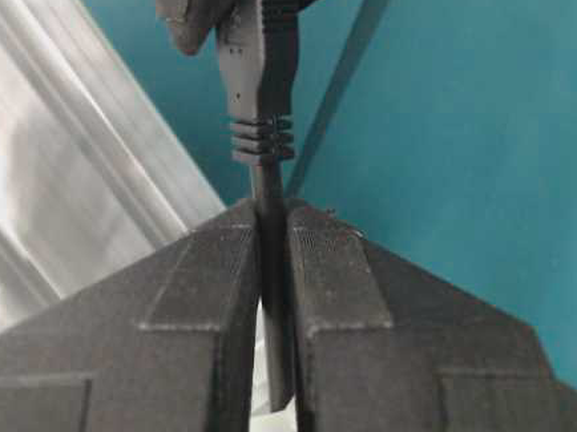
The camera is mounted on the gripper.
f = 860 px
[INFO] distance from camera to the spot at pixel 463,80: 24.9 centimeters.
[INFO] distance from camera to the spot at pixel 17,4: 17.4 centimeters.
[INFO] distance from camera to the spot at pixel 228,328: 10.0 centimeters.
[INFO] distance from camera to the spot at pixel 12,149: 17.8 centimeters.
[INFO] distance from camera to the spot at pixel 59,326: 9.3 centimeters.
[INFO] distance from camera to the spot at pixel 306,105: 23.5 centimeters.
